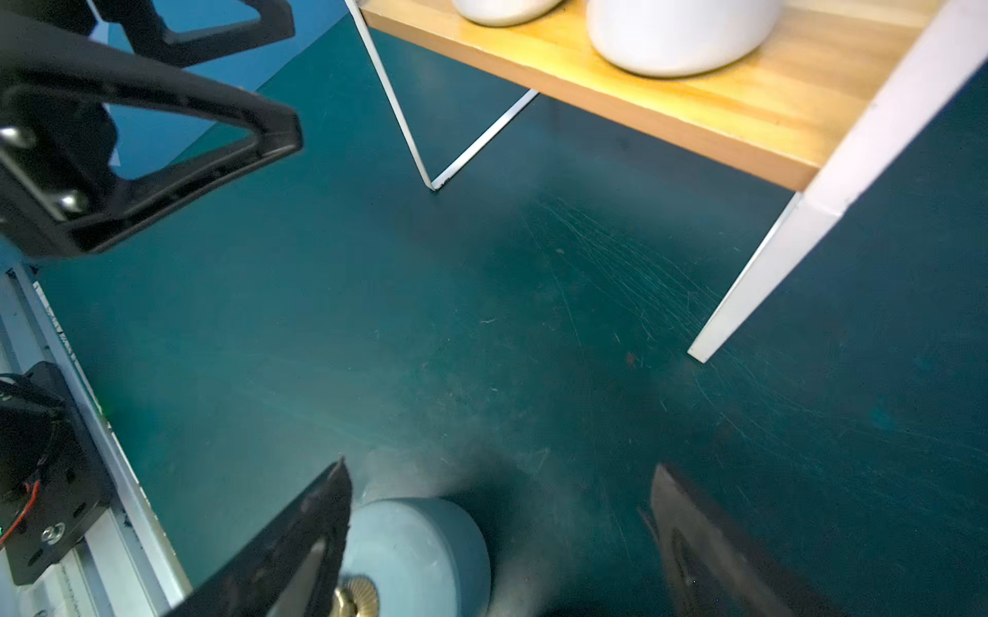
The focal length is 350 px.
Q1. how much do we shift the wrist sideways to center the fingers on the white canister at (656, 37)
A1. It's 6.1 centimeters right.

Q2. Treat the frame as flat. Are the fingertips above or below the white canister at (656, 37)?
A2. In the frame, the fingertips are below the white canister at (656, 37).

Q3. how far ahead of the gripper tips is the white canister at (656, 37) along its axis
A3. Close to 9.5 centimeters.

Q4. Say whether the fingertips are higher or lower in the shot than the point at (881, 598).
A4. The fingertips are higher in the shot.

